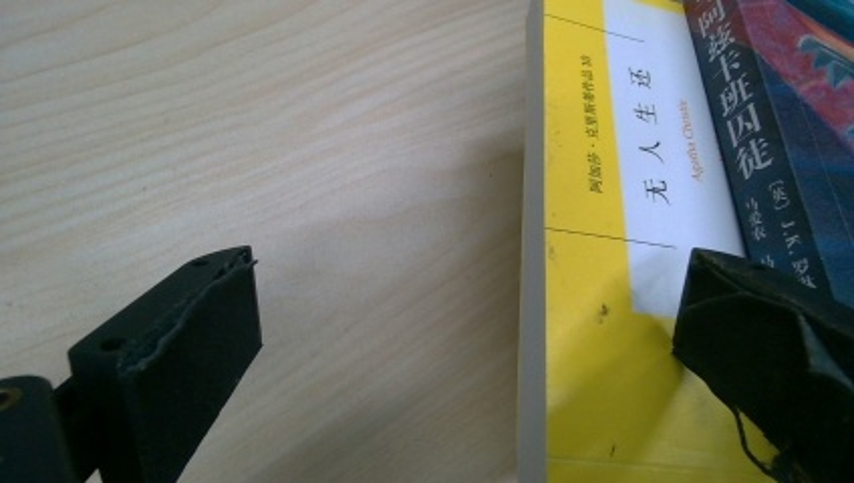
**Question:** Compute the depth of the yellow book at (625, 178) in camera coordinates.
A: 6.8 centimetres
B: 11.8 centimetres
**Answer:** B: 11.8 centimetres

